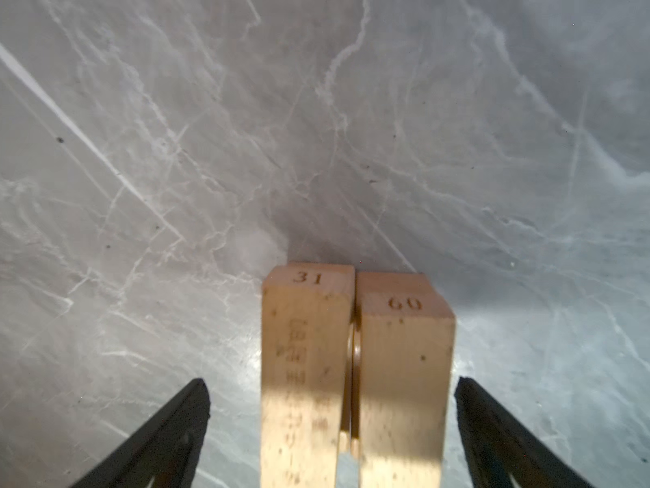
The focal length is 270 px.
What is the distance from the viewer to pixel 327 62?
0.099 meters

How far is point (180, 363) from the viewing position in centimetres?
13.9

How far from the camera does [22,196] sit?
0.415 feet

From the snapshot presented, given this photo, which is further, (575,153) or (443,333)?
(575,153)

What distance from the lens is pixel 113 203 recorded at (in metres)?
0.122

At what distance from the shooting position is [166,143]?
0.370ft

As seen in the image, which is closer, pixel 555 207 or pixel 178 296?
pixel 555 207

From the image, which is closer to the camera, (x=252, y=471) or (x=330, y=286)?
(x=330, y=286)

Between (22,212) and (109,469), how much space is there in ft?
0.420

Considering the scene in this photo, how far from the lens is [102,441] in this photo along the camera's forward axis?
0.159 meters

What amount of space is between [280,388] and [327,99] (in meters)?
0.093

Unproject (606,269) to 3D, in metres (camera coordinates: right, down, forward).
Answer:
(0.110, 0.009, 0.105)

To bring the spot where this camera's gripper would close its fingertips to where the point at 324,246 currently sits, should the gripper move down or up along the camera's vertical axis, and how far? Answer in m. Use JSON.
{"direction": "up", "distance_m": 0.047}

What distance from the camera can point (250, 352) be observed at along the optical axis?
0.133m

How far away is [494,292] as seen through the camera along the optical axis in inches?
4.42

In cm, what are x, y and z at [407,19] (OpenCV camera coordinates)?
(2.9, -7.3, 9.2)

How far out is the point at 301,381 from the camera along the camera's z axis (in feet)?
0.263

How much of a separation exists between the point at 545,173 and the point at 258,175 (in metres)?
0.110

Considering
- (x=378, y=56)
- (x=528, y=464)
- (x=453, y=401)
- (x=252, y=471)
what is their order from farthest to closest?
(x=252, y=471)
(x=453, y=401)
(x=378, y=56)
(x=528, y=464)

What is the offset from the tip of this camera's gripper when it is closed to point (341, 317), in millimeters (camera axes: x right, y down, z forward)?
(3, -30, -22)

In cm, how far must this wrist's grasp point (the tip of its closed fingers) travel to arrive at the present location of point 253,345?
5.1

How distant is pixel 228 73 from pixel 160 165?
4.5 cm

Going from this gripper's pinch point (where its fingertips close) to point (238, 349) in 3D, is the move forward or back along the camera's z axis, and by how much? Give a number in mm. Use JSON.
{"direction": "forward", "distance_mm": 38}

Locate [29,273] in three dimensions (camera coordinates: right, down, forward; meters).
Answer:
(-0.143, 0.014, 0.136)

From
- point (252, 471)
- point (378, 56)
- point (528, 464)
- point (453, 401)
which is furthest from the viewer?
point (252, 471)

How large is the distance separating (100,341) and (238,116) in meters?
0.126
